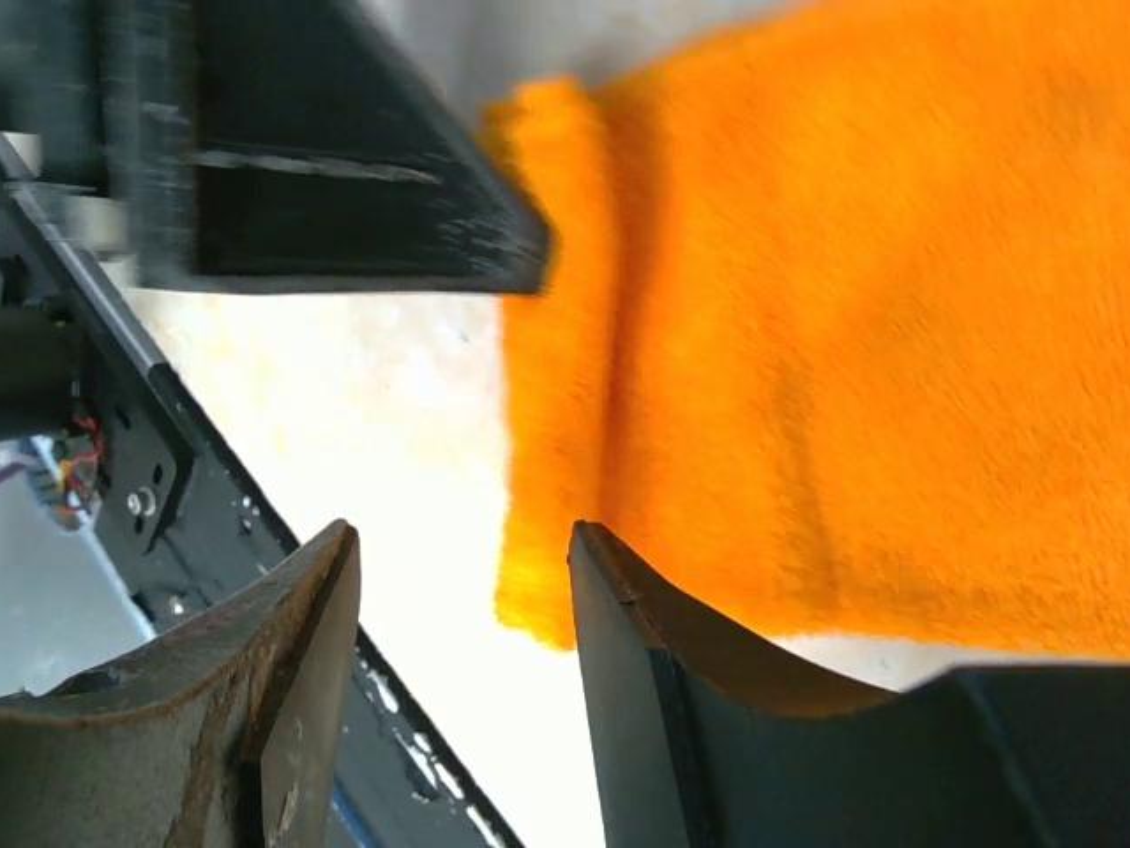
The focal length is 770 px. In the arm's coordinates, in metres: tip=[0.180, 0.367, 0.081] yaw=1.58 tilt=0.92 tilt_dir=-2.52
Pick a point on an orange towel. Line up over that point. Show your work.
Orange towel: pixel (871, 354)
Where the gripper would land: (577, 493)
Offset right in the image ~ 0.060 m
Offset up in the image ~ 0.036 m
Image right, in the arm's axes = (cos(yaw), sin(yaw)) = (cos(1.58), sin(1.58)) = (-0.009, 1.000)
Image up, in the arm's axes = (-sin(yaw), cos(yaw)) = (-1.000, -0.009)
Move = offset right * image right + offset up * image up = 0.060 * (-0.009, 1.000) + 0.036 * (-1.000, -0.009) = (-0.037, 0.060) m
Goal = tip + move = (0.180, 0.367) + (-0.037, 0.060) = (0.143, 0.427) m
Distance to move = sqrt((-0.037)**2 + 0.060**2) = 0.070 m
Lined up before the move (within 0.02 m)? 0.070 >= 0.02, so no
